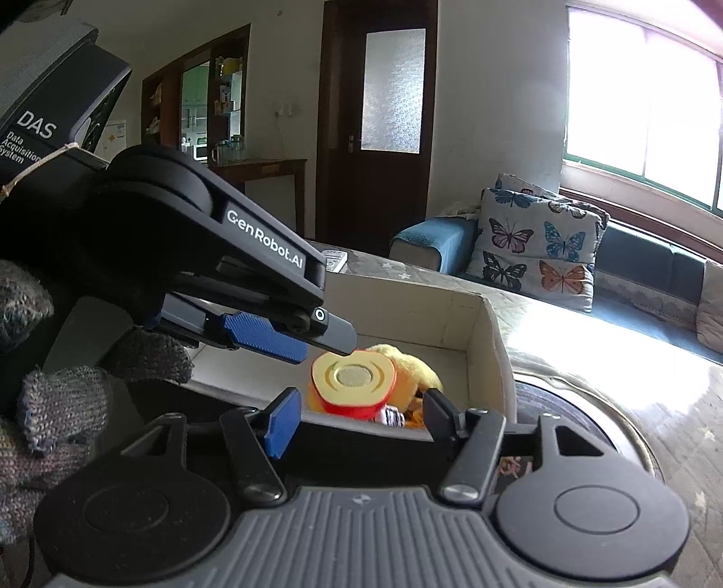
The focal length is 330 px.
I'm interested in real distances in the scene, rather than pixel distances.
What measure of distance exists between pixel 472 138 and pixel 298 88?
1.341 m

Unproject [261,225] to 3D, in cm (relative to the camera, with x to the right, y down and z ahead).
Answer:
(-3.1, -2.6, 9.6)

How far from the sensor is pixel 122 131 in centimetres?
280.6

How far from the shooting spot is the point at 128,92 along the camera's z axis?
2.741 meters

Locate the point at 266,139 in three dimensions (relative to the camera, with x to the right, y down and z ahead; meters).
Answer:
(-0.766, -1.366, 2.343)

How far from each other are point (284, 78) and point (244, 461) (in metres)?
2.764

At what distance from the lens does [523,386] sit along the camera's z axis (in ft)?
1.008

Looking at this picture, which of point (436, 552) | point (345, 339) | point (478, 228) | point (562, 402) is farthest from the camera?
point (478, 228)

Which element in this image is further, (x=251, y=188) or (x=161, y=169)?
(x=251, y=188)

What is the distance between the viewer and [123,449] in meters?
0.061

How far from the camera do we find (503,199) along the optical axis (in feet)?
4.687

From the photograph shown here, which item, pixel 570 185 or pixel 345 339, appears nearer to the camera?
pixel 345 339

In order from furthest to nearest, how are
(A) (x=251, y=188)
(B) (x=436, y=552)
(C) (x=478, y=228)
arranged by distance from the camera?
(A) (x=251, y=188) > (C) (x=478, y=228) > (B) (x=436, y=552)

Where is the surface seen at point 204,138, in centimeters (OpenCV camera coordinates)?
(-186.4, -202.7, 322.7)

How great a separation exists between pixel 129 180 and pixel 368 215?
240.3 centimetres

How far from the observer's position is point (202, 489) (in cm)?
5.3

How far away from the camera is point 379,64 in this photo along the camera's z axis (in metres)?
1.949

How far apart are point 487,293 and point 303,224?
2.205 metres

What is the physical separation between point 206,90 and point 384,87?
7.028 feet

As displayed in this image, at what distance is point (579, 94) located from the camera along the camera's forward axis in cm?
168.0

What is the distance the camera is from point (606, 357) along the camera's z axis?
0.354 m

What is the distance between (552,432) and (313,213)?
2.517 m

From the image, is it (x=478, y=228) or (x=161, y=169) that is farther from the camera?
(x=478, y=228)
